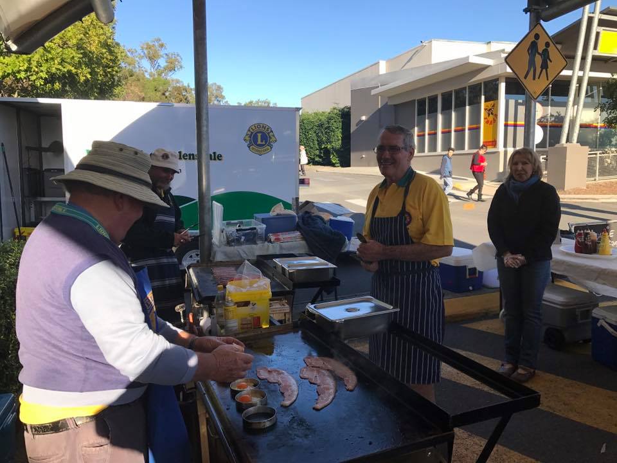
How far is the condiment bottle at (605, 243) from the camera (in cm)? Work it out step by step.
Opposite edges: (606, 227), (605, 255)
True size: about 26.4 cm
Size in the image = sqrt((606 - 605)^2 + (255 - 227)^2) = 28 px
Focal length: about 460 px
Depth = focal length * true size / size in the image = 460 * 26.4 / 28 = 433.7 cm
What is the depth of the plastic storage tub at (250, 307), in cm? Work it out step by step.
Opposite edges: (247, 278), (246, 330)
True size: about 30.9 cm
Size in the image = sqrt((247 - 246)^2 + (330 - 278)^2) = 52 px
Depth = focal length * true size / size in the image = 460 * 30.9 / 52 = 273.3 cm
